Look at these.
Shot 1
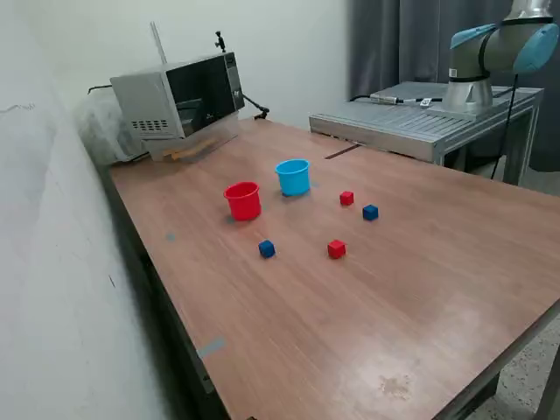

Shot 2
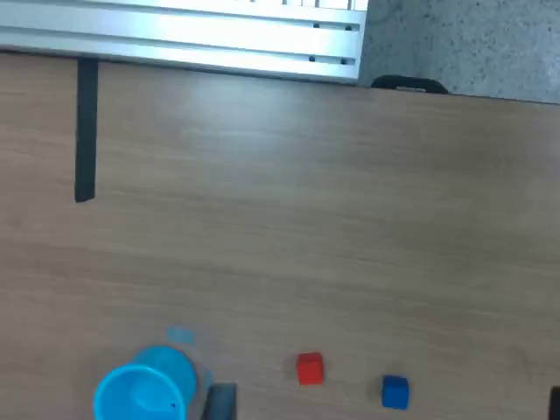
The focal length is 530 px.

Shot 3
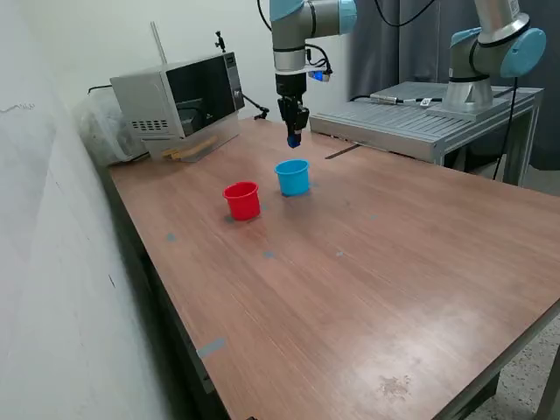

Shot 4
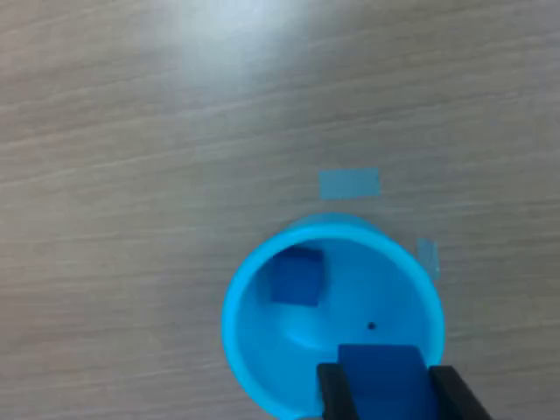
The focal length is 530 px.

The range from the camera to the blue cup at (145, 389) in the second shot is sixty-three centimetres.
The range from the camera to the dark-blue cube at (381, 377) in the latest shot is fifteen centimetres.
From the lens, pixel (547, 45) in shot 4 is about twenty-eight centimetres away.
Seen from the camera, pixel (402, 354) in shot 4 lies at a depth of seventeen centimetres.
